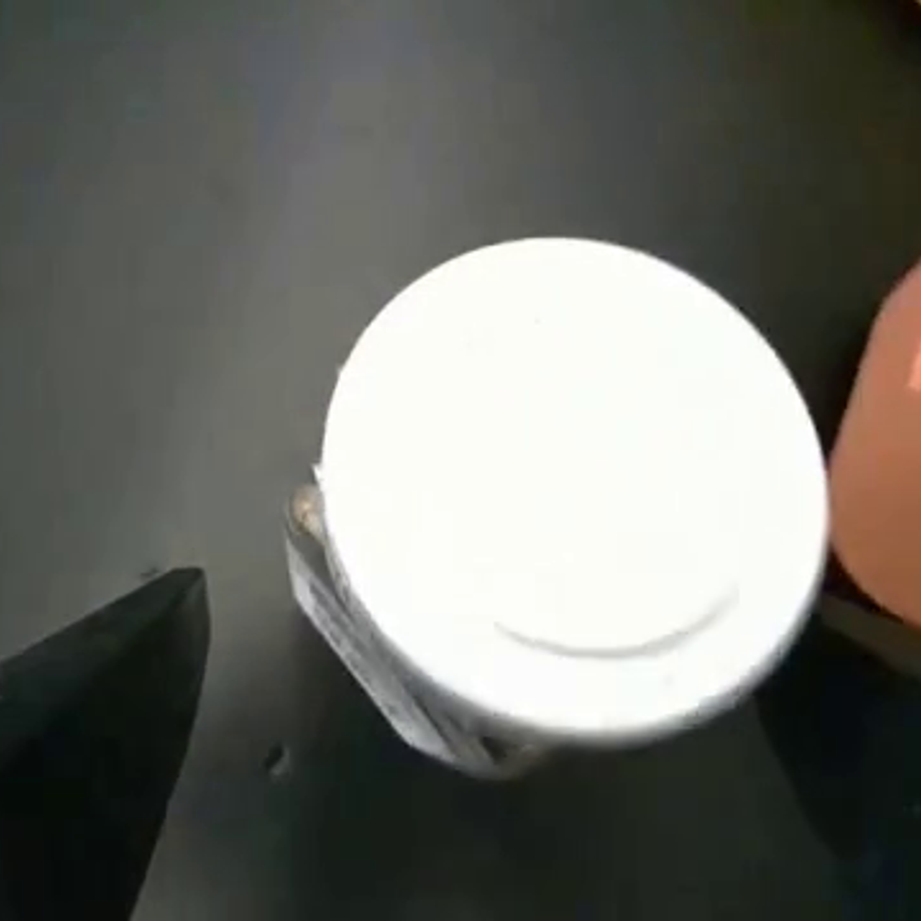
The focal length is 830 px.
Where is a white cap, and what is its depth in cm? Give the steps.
Position in the image: (571, 469)
Opposite edges: (323, 489), (825, 489)
Span in pixels = 825 − 323 = 502 px
Physical span ≈ 4.8 cm
Depth = focal length × physical span / span in pixels = 830 × 4.8 / 502 = 7.9 cm
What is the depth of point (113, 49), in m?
0.210
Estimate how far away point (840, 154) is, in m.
0.219
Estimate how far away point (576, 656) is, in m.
0.073
